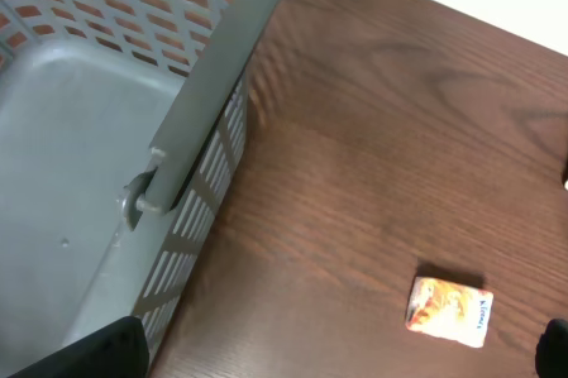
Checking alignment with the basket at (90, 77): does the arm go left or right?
left
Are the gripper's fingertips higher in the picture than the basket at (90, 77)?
no
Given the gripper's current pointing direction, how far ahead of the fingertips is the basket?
14 inches
